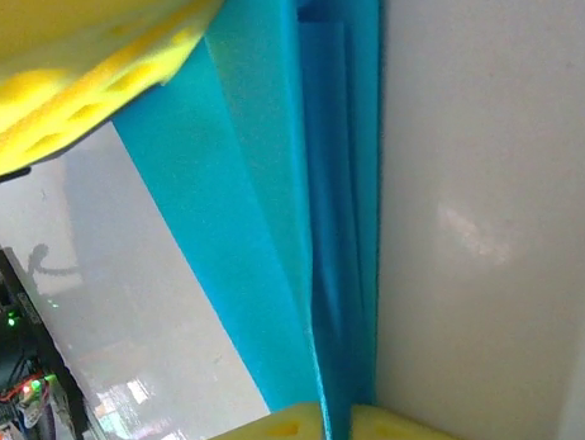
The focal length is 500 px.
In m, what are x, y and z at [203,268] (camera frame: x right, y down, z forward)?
(-0.022, 0.012, 0.124)

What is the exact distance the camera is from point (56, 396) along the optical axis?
414 millimetres

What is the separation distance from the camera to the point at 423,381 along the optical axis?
0.250 ft

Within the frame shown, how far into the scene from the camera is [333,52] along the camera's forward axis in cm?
6.7

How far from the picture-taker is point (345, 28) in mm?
66

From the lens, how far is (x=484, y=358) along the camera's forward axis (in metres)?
0.066

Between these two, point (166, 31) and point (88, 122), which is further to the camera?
point (88, 122)

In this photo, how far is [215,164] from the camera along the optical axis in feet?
0.340

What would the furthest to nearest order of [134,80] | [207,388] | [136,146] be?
1. [207,388]
2. [136,146]
3. [134,80]

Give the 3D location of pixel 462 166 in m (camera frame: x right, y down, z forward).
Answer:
(0.021, -0.007, 0.061)

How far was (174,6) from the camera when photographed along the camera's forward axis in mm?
66

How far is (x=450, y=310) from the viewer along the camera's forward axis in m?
0.068

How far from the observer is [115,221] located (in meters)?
0.179

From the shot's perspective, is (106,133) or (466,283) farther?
(106,133)

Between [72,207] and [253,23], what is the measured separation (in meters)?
0.174

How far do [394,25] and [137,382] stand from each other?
0.671 feet

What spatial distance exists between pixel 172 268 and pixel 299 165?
0.084 meters

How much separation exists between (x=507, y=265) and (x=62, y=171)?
0.203m

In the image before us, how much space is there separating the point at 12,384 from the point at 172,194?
15.24 inches

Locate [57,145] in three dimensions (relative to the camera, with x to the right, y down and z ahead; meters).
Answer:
(-0.048, -0.015, 0.107)

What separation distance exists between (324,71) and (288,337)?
0.182ft

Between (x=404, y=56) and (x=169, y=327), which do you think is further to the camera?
(x=169, y=327)

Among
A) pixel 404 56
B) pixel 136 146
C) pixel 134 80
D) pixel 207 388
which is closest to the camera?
pixel 404 56
